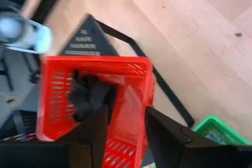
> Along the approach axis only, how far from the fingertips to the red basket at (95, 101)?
Approximately 64 millimeters.
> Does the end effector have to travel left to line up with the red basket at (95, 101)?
Yep.
